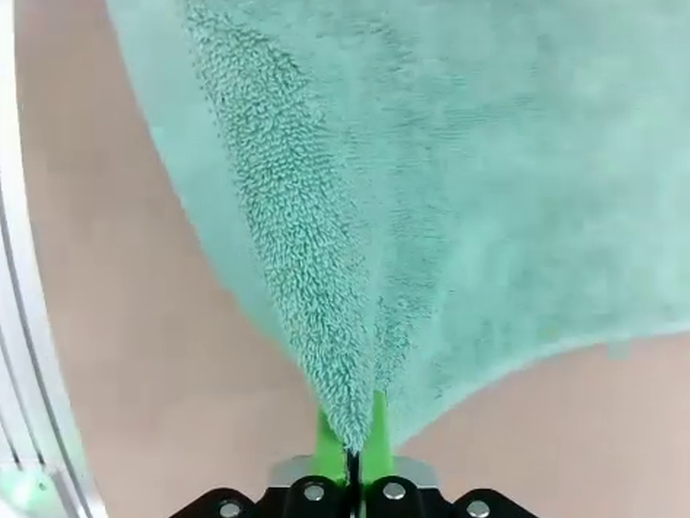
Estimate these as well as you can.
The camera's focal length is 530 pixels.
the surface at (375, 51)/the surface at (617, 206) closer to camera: surface at (375, 51)
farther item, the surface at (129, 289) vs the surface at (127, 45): surface at (129, 289)
